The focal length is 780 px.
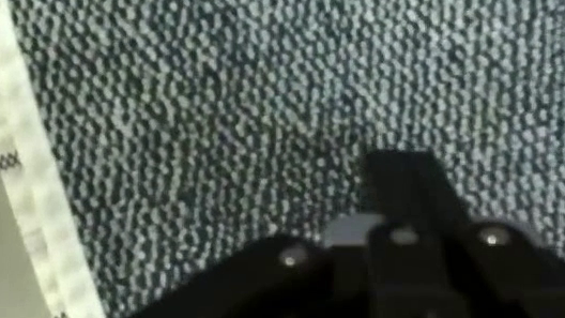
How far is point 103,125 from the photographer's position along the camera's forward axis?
0.18 metres

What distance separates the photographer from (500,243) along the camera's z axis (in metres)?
0.13

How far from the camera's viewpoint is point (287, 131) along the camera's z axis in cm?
18.9

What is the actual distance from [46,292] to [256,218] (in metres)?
0.05

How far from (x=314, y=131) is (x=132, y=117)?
0.04 m

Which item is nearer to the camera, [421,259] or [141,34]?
[421,259]

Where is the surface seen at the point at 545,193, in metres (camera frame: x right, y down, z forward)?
(0.066, 0.008, 0.201)

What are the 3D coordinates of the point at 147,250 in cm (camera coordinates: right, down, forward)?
(-3.2, 2.1, 18.4)

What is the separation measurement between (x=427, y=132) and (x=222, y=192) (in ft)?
0.17

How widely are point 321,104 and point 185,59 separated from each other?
0.04m

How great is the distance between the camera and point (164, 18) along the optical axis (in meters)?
0.18

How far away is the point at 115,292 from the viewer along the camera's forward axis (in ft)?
0.60

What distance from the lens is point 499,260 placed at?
122 millimetres

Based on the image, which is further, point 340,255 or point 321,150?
point 321,150

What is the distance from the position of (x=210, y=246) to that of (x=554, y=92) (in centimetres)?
9.6

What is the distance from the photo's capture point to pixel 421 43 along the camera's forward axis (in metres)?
0.20

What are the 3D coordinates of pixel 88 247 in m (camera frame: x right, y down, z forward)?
(-0.045, 0.020, 0.182)

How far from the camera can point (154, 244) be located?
18.5cm

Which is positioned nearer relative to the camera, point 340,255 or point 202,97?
point 340,255

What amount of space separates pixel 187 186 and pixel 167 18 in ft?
0.13

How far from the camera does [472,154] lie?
0.645ft
